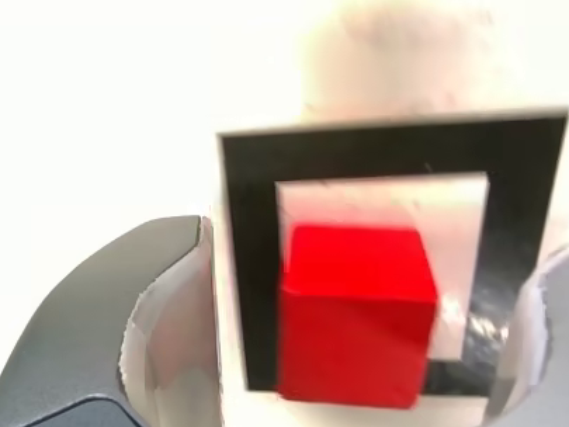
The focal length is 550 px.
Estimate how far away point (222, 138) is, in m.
0.169
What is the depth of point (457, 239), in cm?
17.4
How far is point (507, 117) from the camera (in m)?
0.152
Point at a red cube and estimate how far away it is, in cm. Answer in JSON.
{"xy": [358, 297], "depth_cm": 14.5}
